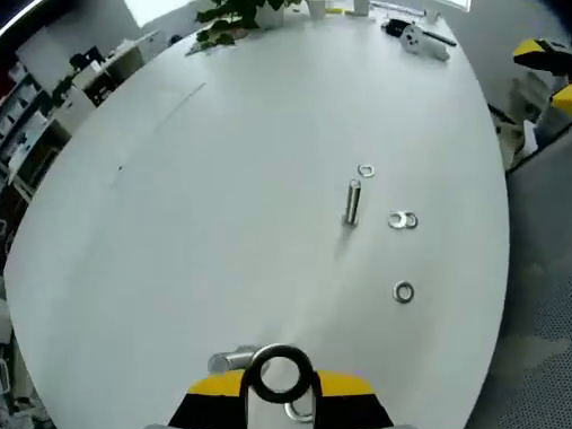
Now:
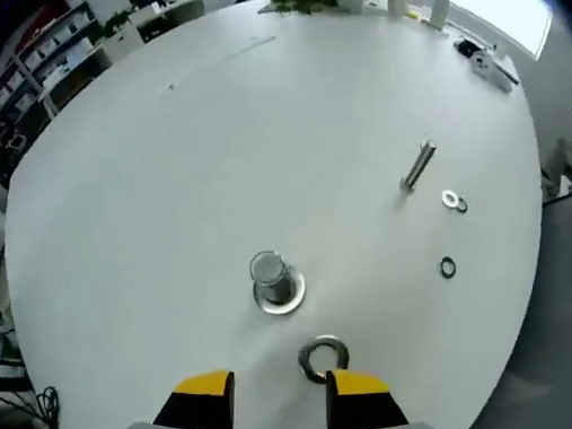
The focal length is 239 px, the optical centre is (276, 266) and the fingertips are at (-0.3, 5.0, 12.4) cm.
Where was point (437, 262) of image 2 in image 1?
[392, 290]
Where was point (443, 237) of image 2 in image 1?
[395, 262]
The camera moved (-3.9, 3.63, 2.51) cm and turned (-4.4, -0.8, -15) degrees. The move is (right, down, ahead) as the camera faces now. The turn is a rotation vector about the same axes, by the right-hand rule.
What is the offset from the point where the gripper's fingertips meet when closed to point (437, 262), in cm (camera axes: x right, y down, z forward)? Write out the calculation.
Same point in image 1: (392, 290)
Lens distortion: too large to triangulate
Estimated depth: about 17.3 cm
Right of the camera: about 13.9 cm
Down from the camera: about -0.3 cm
Offset = (right, down, depth) - fingertips = (13.9, -0.3, 17.3) - (-0.3, 5.0, 12.4) = (14.2, -5.3, 4.9) cm
Would closing now pinch that exact spot? no
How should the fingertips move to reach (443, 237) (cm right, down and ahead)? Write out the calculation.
Same point in image 1: (395, 262)
Lens distortion: too large to triangulate
Estimated depth: about 17.9 cm
Right of the camera: about 15.4 cm
Down from the camera: about -2.6 cm
Offset = (right, down, depth) - fingertips = (15.4, -2.6, 17.9) - (-0.3, 5.0, 12.4) = (15.7, -7.6, 5.5) cm
Would closing now pinch that exact spot? no
